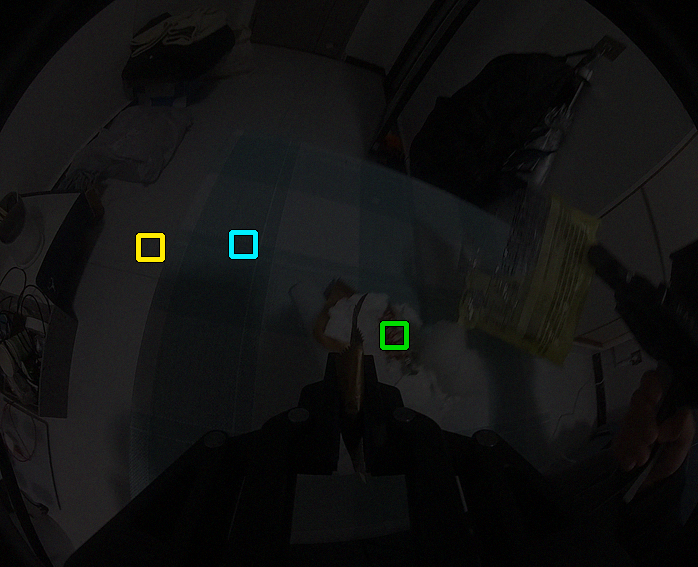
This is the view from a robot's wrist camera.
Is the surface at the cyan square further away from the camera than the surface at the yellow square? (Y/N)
N

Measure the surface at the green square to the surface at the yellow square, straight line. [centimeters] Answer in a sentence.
The Euclidean distance from the surface at the green square to the surface at the yellow square measures 59.1 cm.

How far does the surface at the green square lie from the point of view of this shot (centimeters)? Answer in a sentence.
Along the camera's viewing axis, the surface at the green square is 18.3 cm out.

